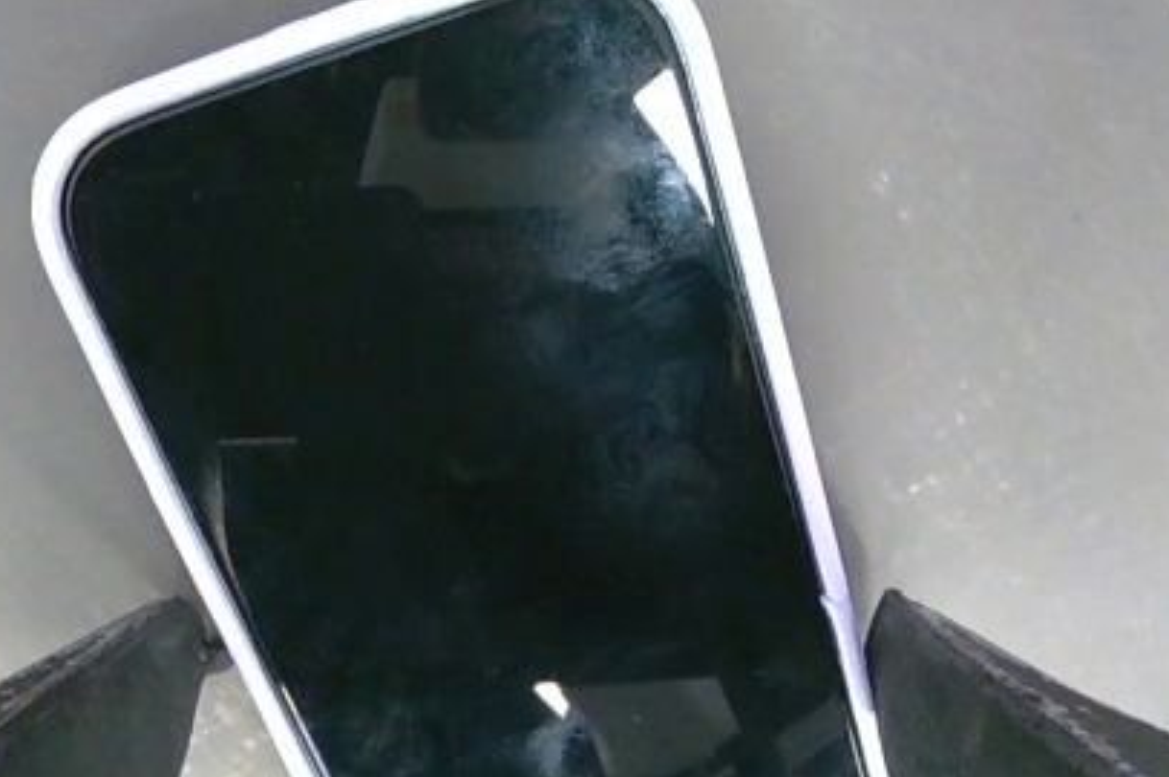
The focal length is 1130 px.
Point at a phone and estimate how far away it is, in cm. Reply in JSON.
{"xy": [410, 263], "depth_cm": 12.8}
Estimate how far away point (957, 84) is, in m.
0.13
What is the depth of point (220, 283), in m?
0.13
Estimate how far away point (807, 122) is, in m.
0.13
